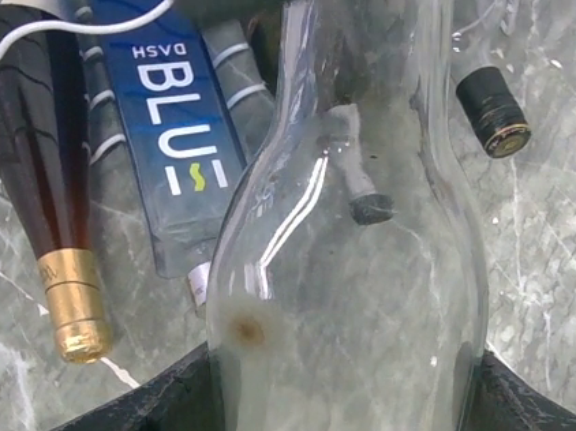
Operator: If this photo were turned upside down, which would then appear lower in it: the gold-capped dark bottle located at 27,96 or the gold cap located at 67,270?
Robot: The gold-capped dark bottle
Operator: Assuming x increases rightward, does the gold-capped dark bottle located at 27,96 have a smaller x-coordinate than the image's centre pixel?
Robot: Yes
